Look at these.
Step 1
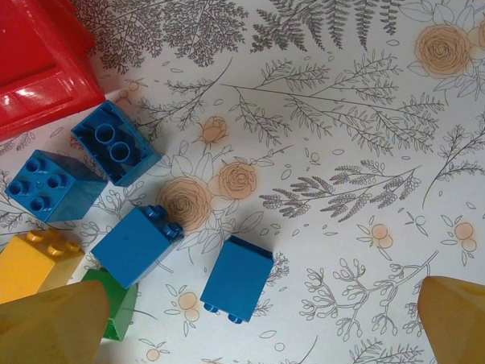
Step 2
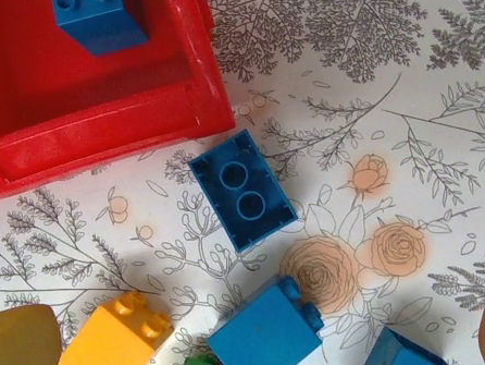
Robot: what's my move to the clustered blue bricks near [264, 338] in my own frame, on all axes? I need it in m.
0.001 m left; 0.070 m down; 0.060 m forward
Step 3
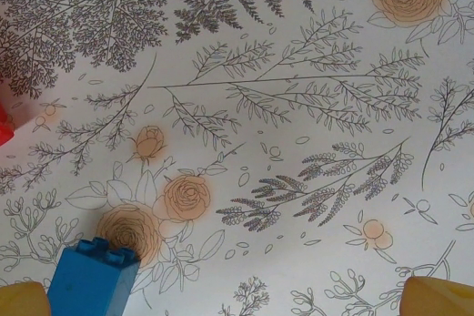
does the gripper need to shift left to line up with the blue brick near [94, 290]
Yep
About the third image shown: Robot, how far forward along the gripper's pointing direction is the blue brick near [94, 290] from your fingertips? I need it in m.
0.060 m
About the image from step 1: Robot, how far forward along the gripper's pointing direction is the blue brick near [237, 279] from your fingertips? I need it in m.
0.071 m
